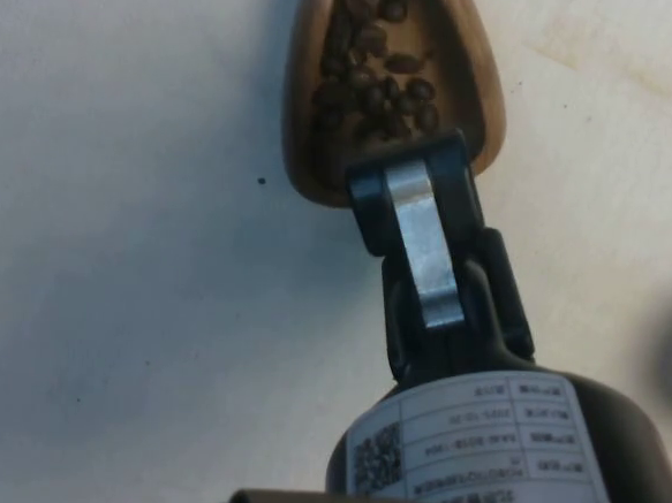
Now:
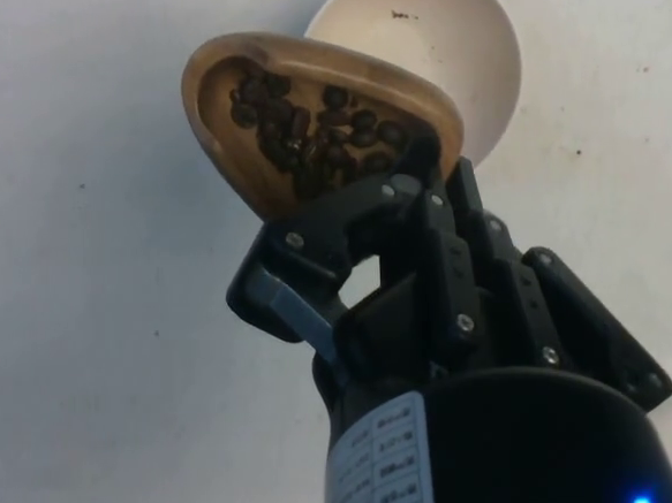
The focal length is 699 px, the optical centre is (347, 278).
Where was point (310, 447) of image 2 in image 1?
out of view
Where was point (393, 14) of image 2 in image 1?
out of view
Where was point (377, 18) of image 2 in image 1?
out of view
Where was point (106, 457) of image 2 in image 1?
out of view
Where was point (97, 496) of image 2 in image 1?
out of view
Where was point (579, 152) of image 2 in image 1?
out of view
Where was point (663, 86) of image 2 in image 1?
out of view
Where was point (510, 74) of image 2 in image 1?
out of view
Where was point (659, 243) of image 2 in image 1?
out of view
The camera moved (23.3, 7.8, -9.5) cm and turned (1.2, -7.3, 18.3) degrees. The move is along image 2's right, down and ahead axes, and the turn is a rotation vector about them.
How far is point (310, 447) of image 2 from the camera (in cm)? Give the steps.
Same point in image 1: out of view, so can't triangulate
Depth ~ 52.5 cm
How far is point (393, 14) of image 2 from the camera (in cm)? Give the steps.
Same point in image 1: out of view, so can't triangulate
Depth ~ 38.6 cm
